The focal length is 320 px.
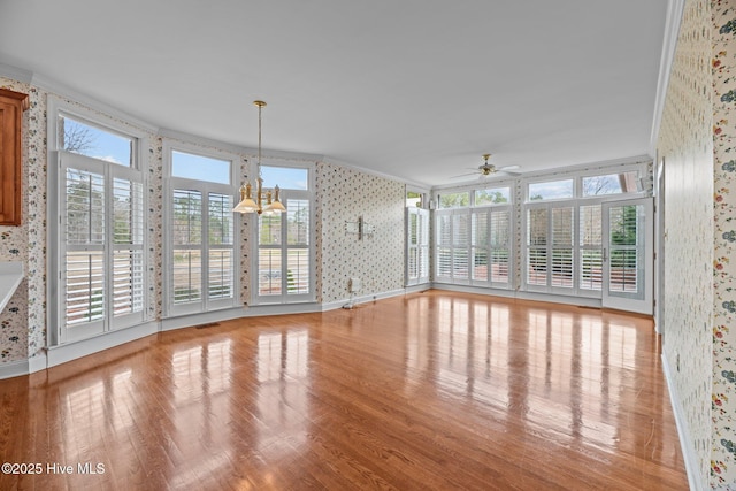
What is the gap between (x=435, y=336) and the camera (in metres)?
4.30

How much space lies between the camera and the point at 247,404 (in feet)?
8.24

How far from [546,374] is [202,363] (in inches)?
135

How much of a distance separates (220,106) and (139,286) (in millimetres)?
2522

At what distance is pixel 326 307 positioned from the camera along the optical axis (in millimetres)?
5895

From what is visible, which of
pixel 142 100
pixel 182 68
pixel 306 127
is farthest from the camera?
pixel 306 127

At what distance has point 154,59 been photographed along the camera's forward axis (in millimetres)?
2748

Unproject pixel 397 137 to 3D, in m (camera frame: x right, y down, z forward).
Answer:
(0.43, -1.59, 4.75)

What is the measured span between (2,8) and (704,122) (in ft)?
13.9

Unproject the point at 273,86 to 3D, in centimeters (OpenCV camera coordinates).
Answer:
(-95, -158, 321)

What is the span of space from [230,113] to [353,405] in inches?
139

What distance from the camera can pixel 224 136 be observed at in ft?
15.6

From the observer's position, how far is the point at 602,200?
20.2 ft

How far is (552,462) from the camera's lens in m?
1.83

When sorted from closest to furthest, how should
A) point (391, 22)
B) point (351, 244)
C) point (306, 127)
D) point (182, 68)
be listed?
1. point (391, 22)
2. point (182, 68)
3. point (306, 127)
4. point (351, 244)

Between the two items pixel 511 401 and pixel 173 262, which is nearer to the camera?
pixel 511 401

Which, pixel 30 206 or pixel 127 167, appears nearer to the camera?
pixel 30 206

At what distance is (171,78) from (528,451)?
13.7ft

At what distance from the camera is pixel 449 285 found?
27.7ft

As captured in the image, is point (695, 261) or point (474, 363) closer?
point (695, 261)

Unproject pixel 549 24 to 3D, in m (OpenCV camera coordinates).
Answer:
(1.28, -1.57, 2.28)

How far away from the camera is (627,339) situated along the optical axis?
13.5 ft

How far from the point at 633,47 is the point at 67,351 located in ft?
19.5
